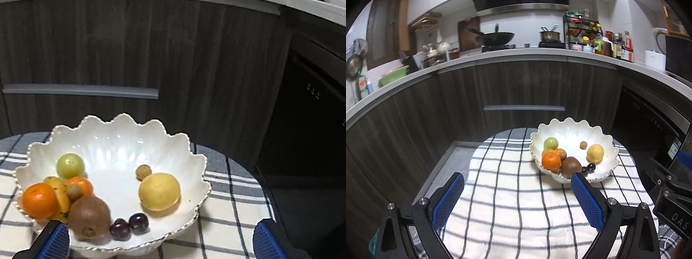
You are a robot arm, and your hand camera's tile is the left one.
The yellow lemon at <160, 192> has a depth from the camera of 37 cm.
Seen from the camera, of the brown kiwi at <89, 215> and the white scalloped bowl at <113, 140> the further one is the white scalloped bowl.
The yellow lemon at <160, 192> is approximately 6 cm in width.
